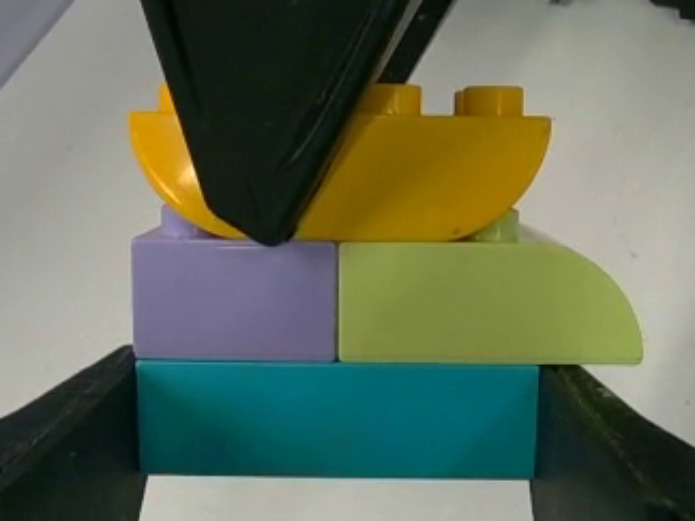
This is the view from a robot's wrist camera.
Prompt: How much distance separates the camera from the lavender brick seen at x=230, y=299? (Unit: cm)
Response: 12.7

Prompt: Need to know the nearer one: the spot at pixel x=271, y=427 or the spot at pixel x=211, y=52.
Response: spot at pixel x=211, y=52

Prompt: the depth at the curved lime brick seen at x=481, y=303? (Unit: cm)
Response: 12.7

